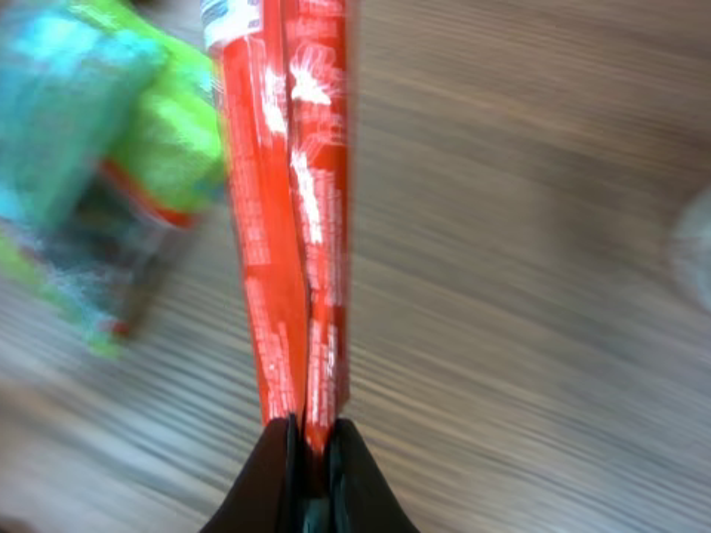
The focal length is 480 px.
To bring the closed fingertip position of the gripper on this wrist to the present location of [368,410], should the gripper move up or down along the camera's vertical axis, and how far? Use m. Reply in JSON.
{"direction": "down", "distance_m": 0.044}

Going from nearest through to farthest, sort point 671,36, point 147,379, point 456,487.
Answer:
point 671,36
point 456,487
point 147,379

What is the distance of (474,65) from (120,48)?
0.593 ft

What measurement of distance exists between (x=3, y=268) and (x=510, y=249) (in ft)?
1.031

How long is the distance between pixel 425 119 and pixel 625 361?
0.498 ft

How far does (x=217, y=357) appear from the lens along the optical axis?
277 mm

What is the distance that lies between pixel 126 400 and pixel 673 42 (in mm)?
346

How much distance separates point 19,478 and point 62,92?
0.265 metres

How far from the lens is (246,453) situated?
28.0 cm

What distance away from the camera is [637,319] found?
23.7 centimetres

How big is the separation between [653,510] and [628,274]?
0.116m

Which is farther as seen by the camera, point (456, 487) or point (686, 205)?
point (456, 487)

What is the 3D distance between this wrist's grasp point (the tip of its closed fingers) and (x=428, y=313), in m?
0.166

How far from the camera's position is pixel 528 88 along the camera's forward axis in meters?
0.235

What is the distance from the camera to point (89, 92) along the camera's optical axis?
236mm

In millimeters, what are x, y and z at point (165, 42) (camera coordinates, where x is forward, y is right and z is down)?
(243, -100, -118)

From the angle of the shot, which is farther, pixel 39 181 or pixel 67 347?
pixel 67 347

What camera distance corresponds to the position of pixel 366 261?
256 mm

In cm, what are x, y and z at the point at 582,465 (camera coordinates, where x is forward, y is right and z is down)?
(24.8, 11.2, 9.9)

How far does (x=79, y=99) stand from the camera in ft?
0.770

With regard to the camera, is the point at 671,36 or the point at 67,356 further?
the point at 67,356

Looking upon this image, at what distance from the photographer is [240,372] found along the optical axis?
0.902 feet

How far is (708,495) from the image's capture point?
0.785 ft

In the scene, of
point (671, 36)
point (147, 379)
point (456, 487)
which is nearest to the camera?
point (671, 36)

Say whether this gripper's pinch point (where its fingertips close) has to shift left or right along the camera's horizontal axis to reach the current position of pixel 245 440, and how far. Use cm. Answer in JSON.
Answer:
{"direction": "left", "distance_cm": 5.7}

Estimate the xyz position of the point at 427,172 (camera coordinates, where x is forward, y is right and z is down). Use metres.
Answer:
(0.247, 0.036, -0.048)

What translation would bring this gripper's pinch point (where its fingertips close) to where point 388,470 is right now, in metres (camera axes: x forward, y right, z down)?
(0.171, 0.026, 0.077)
